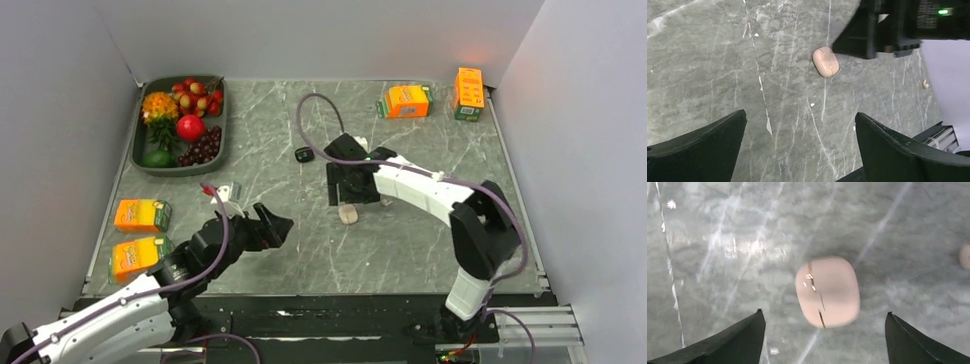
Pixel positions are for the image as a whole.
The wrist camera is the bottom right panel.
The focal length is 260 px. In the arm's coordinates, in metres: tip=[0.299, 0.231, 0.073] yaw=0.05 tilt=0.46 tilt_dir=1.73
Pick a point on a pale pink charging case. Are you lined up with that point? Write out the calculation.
Pale pink charging case: pixel (827, 292)
Where the gripper would land: (828, 291)
Gap right in the picture ≈ -0.001 m
Gap up in the picture ≈ 0.000 m
Picture right, in the arm's axes = (cos(yaw), sin(yaw)) = (cos(0.05), sin(0.05)) = (0.999, 0.050)
Picture up, in the arm's axes = (-sin(yaw), cos(yaw)) = (-0.050, 0.999)
Move = gap right × picture right + gap up × picture up = -0.001 × (0.999, 0.050) + 0.000 × (-0.050, 0.999) = (-0.001, 0.000) m
Goal = tip + move = (0.299, 0.231) + (-0.001, 0.000) = (0.298, 0.231) m
Length of the move = √((-0.001)² + 0.000²) = 0.001 m
Lined up (within 0.02 m)? 0.001 < 0.02, so yes
